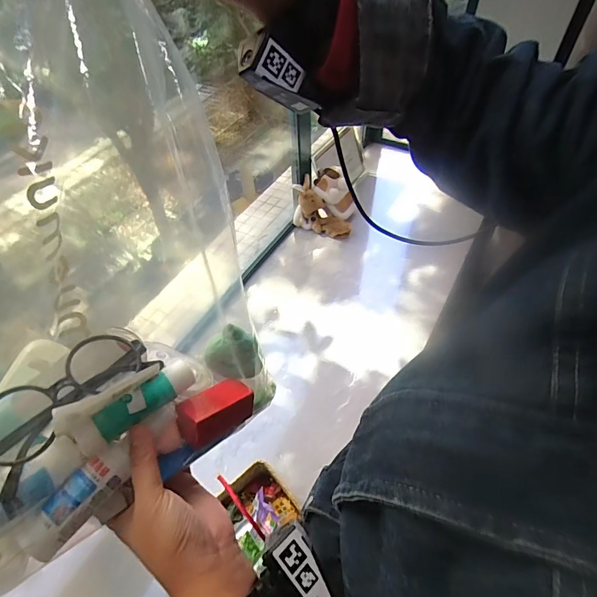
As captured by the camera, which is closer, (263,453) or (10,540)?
(10,540)

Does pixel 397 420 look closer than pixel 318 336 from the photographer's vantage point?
Yes

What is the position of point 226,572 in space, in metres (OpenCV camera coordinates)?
(-0.048, 0.183, 0.259)

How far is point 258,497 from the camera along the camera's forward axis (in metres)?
0.79

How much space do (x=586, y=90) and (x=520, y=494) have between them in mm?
240

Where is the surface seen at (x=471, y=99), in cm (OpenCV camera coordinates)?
(12.9, -14.9, 28.9)

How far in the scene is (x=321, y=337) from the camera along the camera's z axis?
1.17m

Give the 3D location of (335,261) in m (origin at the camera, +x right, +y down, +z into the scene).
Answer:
(0.133, -0.131, 1.378)

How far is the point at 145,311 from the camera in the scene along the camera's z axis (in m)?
1.28

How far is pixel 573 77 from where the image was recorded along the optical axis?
0.25 meters

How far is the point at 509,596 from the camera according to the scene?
0.475 feet

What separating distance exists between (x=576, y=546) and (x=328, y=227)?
4.464ft

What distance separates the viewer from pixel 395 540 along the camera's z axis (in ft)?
0.55

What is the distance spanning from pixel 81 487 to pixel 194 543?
0.277ft

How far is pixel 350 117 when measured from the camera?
0.30m

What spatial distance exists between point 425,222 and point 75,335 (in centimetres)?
136.0

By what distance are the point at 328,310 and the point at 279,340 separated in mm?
203

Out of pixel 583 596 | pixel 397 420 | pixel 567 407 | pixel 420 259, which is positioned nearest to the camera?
pixel 583 596

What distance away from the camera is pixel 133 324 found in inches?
48.90

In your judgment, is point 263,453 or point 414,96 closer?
point 414,96

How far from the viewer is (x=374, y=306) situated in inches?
49.22

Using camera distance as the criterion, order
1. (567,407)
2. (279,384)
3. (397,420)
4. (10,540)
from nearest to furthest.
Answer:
(567,407) → (397,420) → (10,540) → (279,384)

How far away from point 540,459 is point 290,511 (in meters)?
0.76
